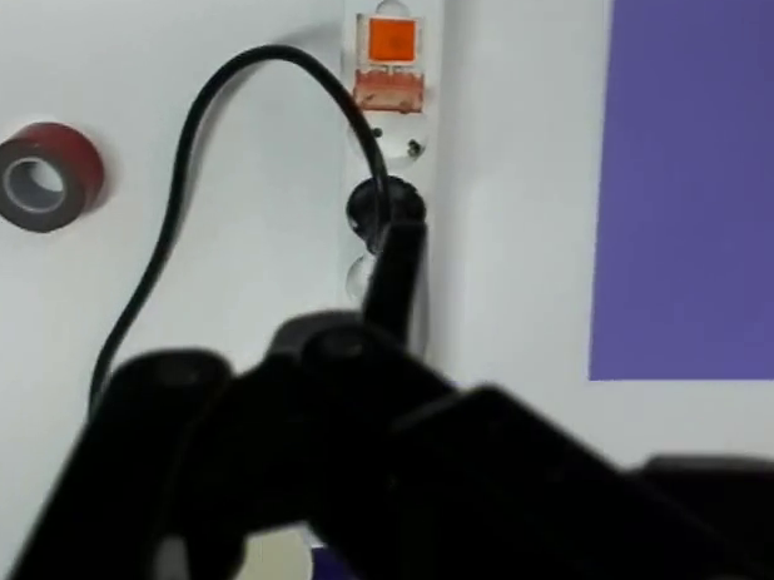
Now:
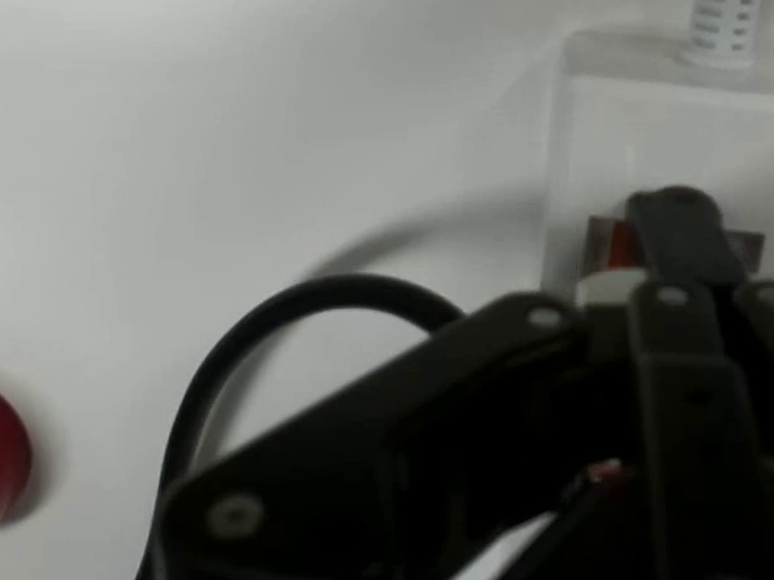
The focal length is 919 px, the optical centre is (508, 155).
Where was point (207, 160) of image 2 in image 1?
[187, 11]
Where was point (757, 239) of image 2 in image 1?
[423, 18]
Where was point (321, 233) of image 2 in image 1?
[243, 45]
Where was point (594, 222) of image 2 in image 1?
[358, 16]
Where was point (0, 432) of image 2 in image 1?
[89, 155]
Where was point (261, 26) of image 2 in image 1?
out of view
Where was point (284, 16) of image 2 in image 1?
out of view
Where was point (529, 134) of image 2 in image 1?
out of view
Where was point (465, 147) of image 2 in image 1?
out of view
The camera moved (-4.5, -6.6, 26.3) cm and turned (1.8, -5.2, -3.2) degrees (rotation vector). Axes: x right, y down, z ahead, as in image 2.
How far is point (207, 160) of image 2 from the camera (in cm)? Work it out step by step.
Same point in image 1: (187, 11)
Lens distortion: small
Corrected for the turn = (187, 11) rotated by (-1.8, 5.2, 3.2) degrees = (287, 29)
Parallax in y = 29 - 160 = -131 px
Pixels from centre = 29 - 155 = -126 px
Depth = (focal length · move down - pixels from centre · move ahead) / parallax = (919 · (-6.6) - (-126) · 26.3) / (-131) = (-6065.4 - (-3313.8)) / (-131) = -2751.6 / (-131) = 21.0 cm
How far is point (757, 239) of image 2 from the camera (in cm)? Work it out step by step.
Same point in image 1: (423, 18)
Lens distortion: small
Corrected for the turn = (423, 18) rotated by (-1.8, 5.2, 3.2) degrees = (514, 46)
Parallax in x = 514 - 757 = -243 px
Pixels from centre = 514 - 508 = 6 px
Depth = (focal length · move right - pixels from centre · move ahead) / parallax = (919 · (-4.5) - 6 · 26.3) / (-243) = (-4135.5 - 157.8) / (-243) = -4293.3 / (-243) = 17.7 cm
